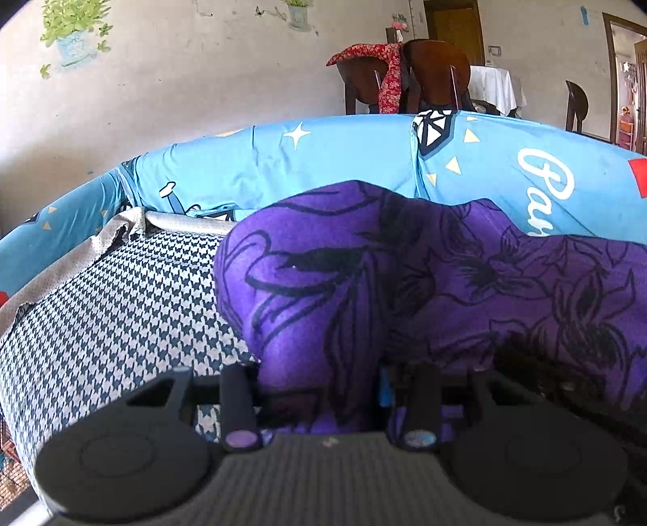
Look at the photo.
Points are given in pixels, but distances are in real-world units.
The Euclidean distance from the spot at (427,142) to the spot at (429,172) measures 4 cm.
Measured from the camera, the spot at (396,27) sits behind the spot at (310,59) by 37 cm.
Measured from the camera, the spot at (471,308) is 15 cm away.
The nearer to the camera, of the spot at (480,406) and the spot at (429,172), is the spot at (480,406).
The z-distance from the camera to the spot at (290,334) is 10 cm.
